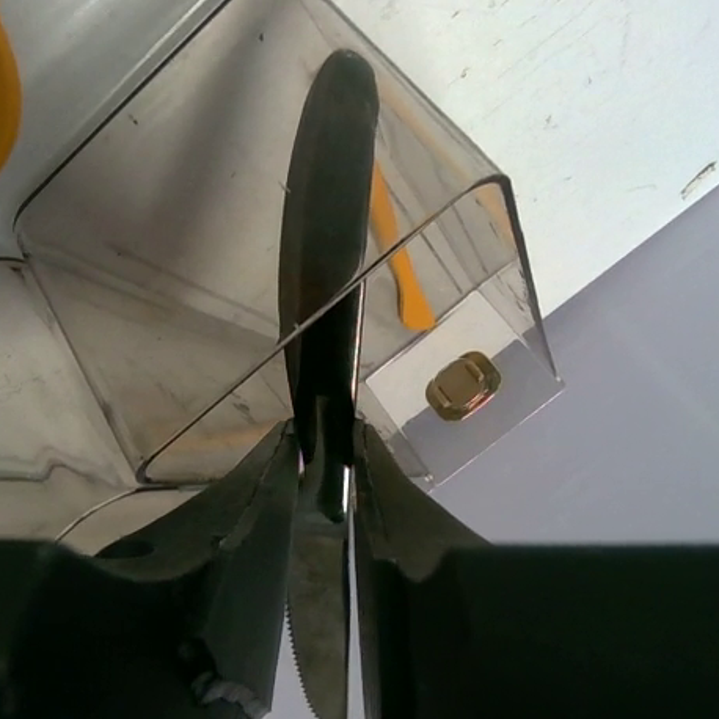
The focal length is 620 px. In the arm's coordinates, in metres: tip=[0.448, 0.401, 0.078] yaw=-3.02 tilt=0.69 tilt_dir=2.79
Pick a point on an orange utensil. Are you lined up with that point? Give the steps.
Orange utensil: at (415, 310)
Spot straight below the gripper: (206, 275)
Gap right in the picture ≈ 0.083 m
Gap up in the picture ≈ -0.109 m
Picture right, in the arm's axes = (cos(yaw), sin(yaw)) = (cos(-3.02), sin(-3.02)) = (-0.993, -0.121)
Picture up, in the arm's axes = (-sin(yaw), cos(yaw)) = (0.121, -0.993)
Move = gap right * picture right + gap up * picture up = 0.083 * (-0.993, -0.121) + (-0.109) * (0.121, -0.993) = (-0.096, 0.098) m
New position = tip + move = (0.448, 0.401) + (-0.096, 0.098) = (0.352, 0.499) m
Distance to move = sqrt((-0.096)^2 + 0.098^2) = 0.137 m
Lined up (within 0.02 m)? 0.137 >= 0.02, so no
